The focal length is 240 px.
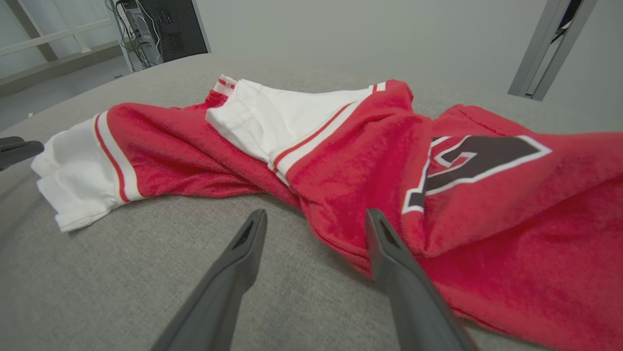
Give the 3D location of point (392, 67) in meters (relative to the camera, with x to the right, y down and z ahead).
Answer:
(0.194, -0.258, 0.602)

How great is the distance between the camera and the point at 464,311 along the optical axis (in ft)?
0.314

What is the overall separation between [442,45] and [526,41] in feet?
0.474

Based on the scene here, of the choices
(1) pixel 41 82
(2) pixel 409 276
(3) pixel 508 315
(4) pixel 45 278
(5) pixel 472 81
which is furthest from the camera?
(1) pixel 41 82

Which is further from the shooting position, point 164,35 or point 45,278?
point 164,35

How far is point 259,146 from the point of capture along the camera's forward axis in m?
0.159

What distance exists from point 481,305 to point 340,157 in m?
0.096

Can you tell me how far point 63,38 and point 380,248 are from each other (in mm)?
2585

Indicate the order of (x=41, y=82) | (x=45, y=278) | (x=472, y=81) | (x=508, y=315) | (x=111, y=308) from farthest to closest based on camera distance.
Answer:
(x=41, y=82)
(x=472, y=81)
(x=45, y=278)
(x=111, y=308)
(x=508, y=315)

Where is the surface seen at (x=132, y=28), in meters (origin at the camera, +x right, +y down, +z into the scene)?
(-1.003, -0.822, 1.381)

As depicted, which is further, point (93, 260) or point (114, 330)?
point (93, 260)

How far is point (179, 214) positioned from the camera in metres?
0.155

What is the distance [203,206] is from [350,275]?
0.105 metres

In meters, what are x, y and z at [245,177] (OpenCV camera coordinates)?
(-0.043, 0.002, 0.158)

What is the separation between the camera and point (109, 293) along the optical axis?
0.122 m

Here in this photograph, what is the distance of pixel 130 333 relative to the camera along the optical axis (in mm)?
107

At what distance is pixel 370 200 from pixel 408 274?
62 millimetres

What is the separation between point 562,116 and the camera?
0.226 m

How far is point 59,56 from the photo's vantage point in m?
1.698

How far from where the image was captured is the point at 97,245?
0.146m

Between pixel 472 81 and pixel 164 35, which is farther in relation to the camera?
pixel 164 35

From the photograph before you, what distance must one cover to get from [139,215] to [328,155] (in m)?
0.132

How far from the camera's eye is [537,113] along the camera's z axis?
0.232 m
